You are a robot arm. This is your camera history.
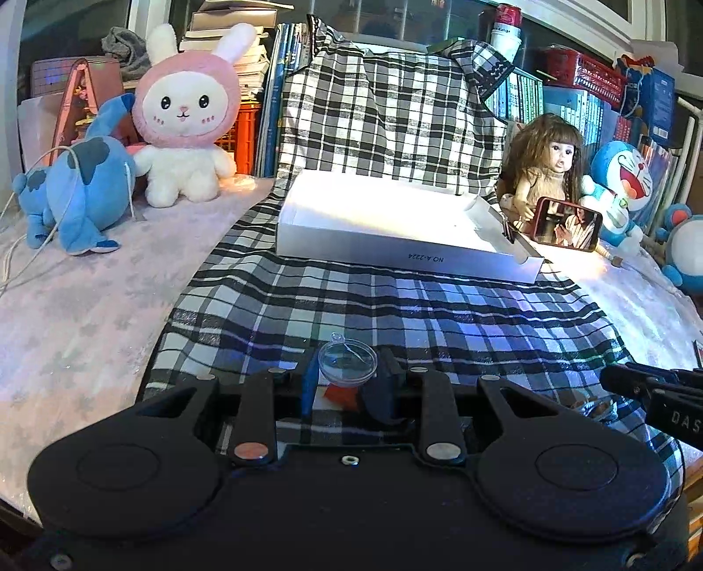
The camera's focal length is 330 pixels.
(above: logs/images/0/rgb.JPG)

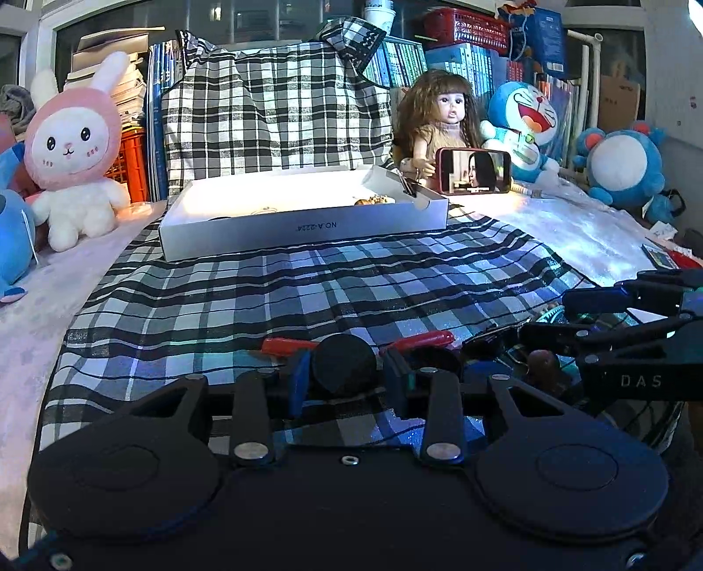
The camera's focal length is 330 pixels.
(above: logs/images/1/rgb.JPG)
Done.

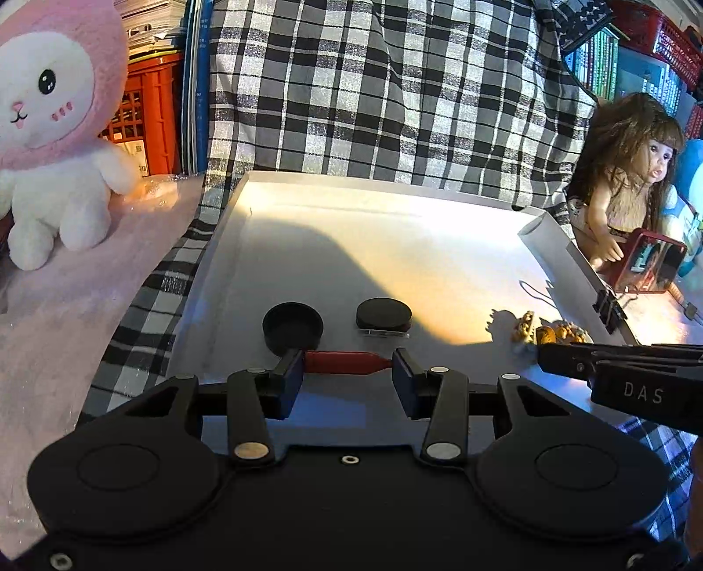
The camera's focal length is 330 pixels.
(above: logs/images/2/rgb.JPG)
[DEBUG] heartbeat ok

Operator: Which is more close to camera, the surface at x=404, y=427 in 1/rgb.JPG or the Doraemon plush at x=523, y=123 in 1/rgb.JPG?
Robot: The surface at x=404, y=427 in 1/rgb.JPG
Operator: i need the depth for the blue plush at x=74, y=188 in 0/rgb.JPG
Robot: 27.4 centimeters
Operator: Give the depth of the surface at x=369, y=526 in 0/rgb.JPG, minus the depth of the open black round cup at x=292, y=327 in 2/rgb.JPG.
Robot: -13.9 centimeters
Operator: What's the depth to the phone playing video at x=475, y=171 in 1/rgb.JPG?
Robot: 51.3 centimeters
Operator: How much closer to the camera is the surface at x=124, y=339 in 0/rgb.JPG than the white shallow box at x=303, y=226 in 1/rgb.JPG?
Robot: 10.5 centimeters
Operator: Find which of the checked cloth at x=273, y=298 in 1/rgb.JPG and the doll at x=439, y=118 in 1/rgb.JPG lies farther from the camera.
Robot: The doll
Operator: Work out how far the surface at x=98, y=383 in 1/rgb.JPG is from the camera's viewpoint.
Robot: 14.1 centimeters
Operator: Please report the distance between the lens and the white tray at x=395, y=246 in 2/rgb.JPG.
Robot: 25.8 centimeters
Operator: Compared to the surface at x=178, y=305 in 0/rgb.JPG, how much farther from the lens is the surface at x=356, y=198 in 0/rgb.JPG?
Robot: 25.9 centimeters
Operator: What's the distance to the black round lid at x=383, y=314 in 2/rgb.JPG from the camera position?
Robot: 19.8 centimeters
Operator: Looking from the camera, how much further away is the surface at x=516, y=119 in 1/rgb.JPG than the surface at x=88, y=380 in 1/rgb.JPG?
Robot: 42.1 centimeters
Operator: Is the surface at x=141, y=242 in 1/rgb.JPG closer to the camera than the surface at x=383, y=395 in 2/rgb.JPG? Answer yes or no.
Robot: No
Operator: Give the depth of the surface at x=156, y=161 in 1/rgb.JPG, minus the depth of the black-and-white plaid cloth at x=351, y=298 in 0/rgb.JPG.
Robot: 19.9 centimeters
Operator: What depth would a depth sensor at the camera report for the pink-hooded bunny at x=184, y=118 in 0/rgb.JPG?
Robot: 37.1 centimeters
